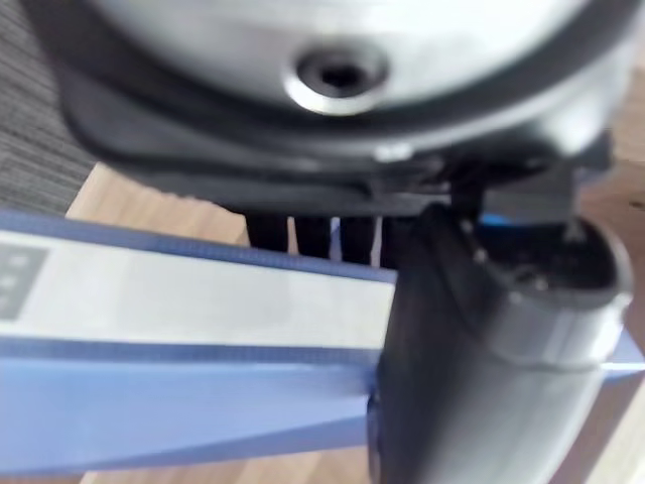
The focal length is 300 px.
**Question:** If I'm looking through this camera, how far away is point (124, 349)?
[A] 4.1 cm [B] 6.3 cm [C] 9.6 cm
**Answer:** B

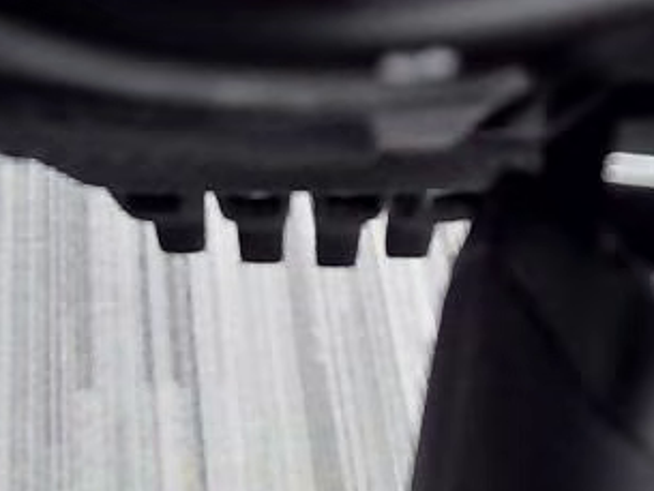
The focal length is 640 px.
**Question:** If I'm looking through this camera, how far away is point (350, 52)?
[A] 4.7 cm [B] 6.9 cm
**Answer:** A

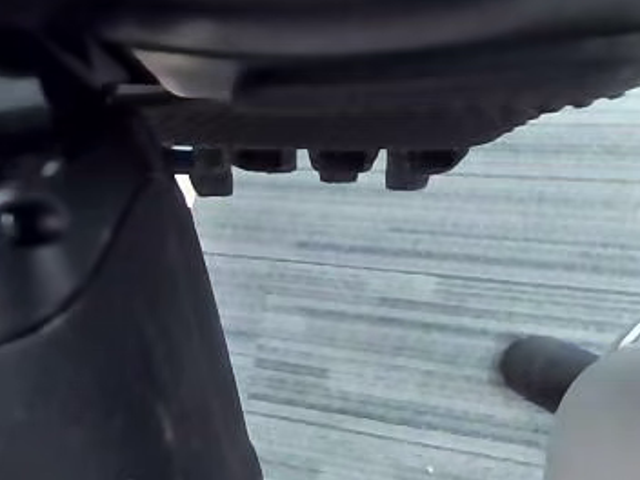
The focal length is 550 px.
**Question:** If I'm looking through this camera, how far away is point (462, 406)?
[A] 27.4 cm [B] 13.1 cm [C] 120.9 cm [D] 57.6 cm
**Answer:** D

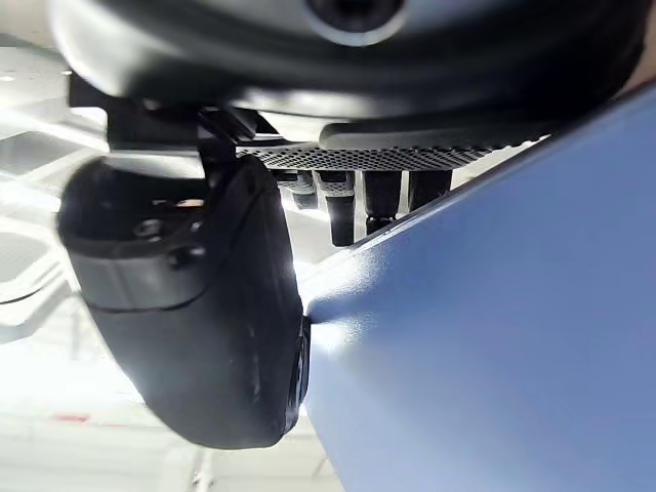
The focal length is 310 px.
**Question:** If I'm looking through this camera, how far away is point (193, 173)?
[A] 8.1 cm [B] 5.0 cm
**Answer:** B

